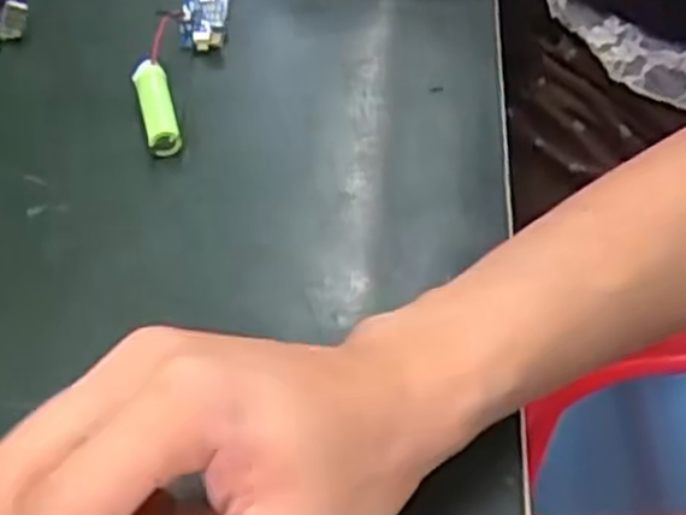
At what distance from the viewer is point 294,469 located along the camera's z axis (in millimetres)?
209

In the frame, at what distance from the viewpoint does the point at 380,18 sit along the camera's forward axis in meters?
0.456

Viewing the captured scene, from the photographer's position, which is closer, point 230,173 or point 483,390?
point 483,390

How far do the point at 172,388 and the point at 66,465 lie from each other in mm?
29

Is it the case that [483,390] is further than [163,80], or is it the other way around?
[163,80]

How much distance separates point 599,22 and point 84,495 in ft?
1.787

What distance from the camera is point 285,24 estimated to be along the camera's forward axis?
451 millimetres

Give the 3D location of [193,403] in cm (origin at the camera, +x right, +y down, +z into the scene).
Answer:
(-3.4, 3.3, 20.1)

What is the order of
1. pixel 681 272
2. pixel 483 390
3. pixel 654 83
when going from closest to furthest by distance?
pixel 483 390, pixel 681 272, pixel 654 83

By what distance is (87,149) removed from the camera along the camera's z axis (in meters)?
0.405

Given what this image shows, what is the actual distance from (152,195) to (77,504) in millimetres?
202

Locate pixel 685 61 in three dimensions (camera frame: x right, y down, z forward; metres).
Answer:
(0.218, -0.125, 0.610)

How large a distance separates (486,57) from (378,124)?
0.068m

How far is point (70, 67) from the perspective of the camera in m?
0.446

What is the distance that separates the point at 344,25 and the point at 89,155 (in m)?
0.143

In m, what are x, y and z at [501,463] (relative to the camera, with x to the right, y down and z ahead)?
(0.050, 0.066, 0.297)

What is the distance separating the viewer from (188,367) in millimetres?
207

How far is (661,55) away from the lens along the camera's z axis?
0.618 meters

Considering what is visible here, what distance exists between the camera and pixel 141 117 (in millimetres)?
415

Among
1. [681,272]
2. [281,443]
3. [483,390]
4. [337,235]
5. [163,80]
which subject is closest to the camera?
[281,443]

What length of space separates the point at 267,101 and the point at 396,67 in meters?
0.062

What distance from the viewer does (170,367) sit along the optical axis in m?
0.207

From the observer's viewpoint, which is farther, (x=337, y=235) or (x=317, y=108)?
(x=317, y=108)
